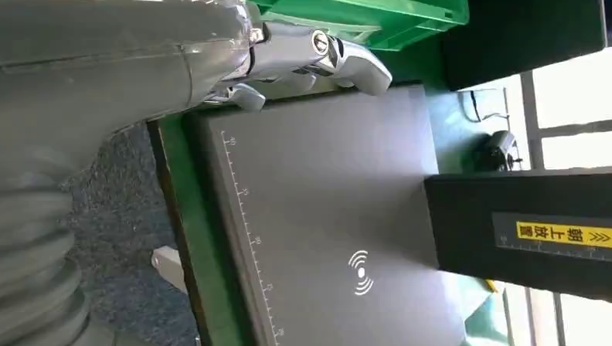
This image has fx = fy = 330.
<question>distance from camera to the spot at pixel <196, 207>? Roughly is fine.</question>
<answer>Approx. 32 cm.</answer>
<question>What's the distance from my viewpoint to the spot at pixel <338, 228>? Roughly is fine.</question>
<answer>Approx. 39 cm.</answer>
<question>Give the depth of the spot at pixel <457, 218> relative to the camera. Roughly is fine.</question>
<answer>Approx. 48 cm.</answer>
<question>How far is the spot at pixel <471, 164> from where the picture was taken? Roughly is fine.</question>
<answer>Approx. 67 cm.</answer>
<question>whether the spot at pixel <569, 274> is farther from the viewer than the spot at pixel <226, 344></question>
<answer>Yes.</answer>
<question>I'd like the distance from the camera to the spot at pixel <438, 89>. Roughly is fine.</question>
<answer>Approx. 61 cm.</answer>
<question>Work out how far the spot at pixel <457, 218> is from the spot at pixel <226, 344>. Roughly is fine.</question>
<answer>Approx. 36 cm.</answer>
